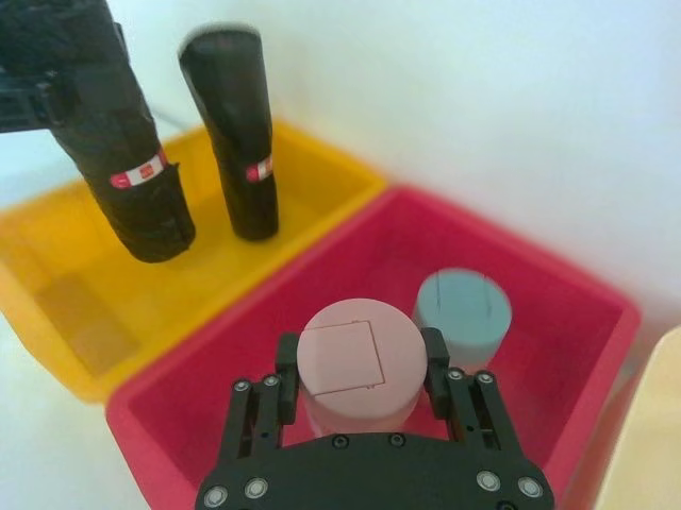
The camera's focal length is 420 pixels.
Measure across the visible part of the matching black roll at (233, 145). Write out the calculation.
True size ≈ 15.9 cm
Endpoints: (217, 27), (246, 239)
Apparent size = √((246 - 217)² + (239 - 27)²) = 214 px
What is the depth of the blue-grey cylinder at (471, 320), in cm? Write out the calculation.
True size ≈ 5.0 cm
Endpoints: (428, 277), (497, 346)
Apparent size = √((497 - 428)² + (346 - 277)²) = 98 px
Distance = focal length · true size / apparent size = 420 · 5.0 / 98 = 21.4 cm
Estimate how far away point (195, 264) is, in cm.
33.7
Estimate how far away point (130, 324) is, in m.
0.296
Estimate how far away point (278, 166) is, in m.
0.387
